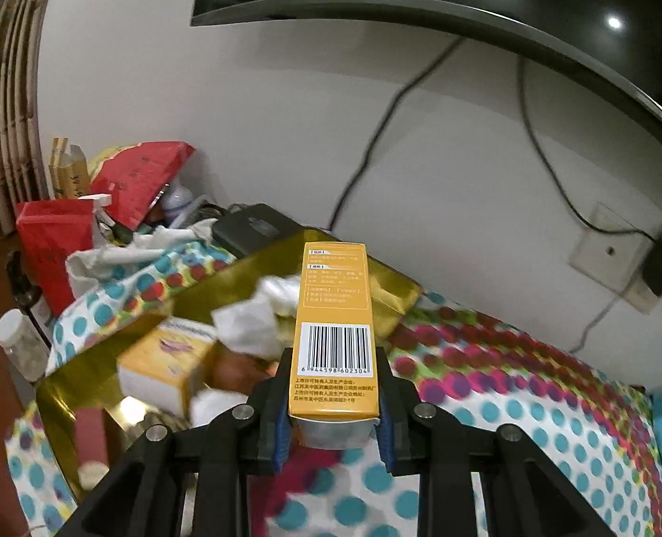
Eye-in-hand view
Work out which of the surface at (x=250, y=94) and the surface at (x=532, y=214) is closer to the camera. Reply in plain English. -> The surface at (x=532, y=214) is the nearer one.
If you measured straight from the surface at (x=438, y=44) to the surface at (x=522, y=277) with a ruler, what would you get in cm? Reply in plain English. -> Straight line: 29.0 cm.
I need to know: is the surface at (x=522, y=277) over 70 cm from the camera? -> no
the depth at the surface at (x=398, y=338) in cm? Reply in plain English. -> Roughly 29.5 cm.
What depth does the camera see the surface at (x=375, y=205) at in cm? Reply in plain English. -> Its depth is about 36.3 cm.
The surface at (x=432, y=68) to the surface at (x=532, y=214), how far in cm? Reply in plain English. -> Around 19.1 cm.
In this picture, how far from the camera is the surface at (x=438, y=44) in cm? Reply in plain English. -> It's about 22.7 cm away.
